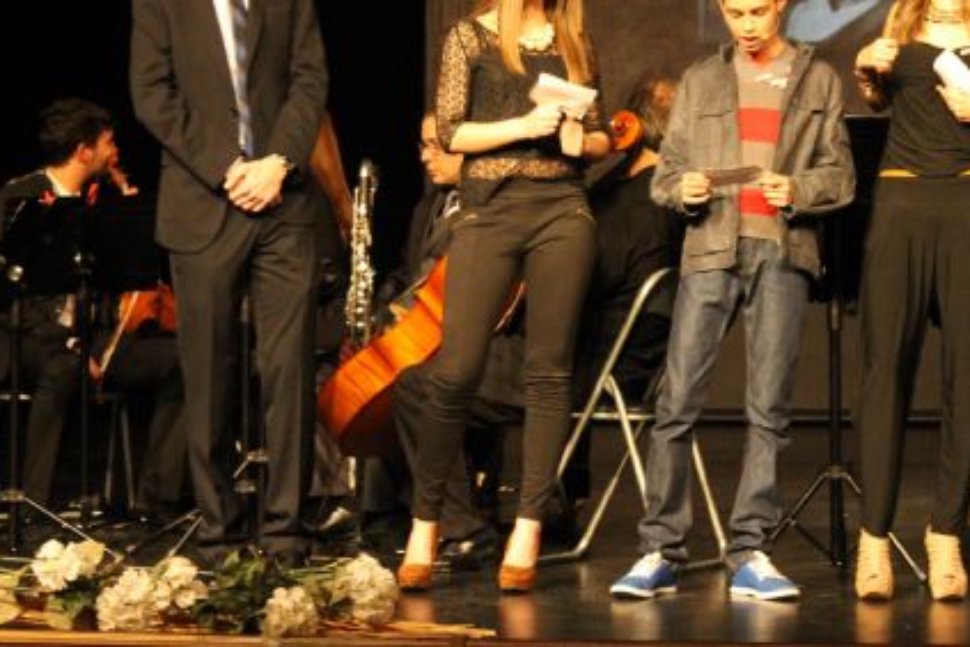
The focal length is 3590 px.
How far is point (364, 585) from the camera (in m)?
6.81
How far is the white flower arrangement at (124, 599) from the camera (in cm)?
676.3
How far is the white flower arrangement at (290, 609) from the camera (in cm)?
663.7
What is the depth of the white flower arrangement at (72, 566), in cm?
689.6
